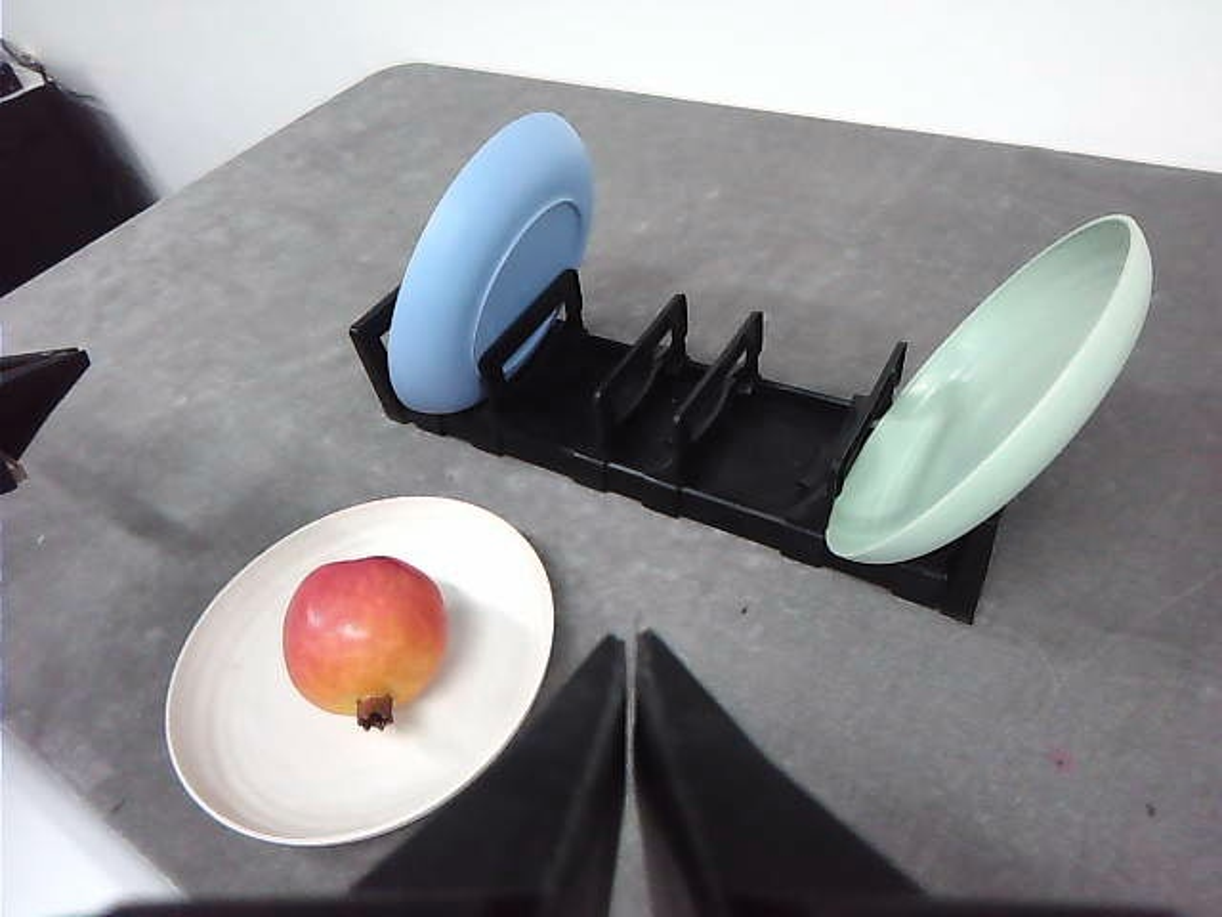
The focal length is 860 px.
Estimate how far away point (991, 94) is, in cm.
73.2
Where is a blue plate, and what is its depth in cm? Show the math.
Position in the image: (506, 228)
Opposite edges: (396, 388), (577, 138)
Size in the image = √((577 - 396)² + (388 - 138)²) = 309 px
Actual size ≈ 18.0 cm
Distance = focal length × actual size / size in the image = 860 × 18.0 / 309 = 50.1 cm
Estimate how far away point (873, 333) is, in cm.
60.2
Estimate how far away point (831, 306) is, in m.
0.63
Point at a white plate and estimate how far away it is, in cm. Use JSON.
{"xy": [287, 772], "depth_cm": 42.3}
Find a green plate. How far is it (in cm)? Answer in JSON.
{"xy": [1007, 390], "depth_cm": 45.2}
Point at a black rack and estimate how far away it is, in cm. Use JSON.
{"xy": [722, 447], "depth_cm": 54.1}
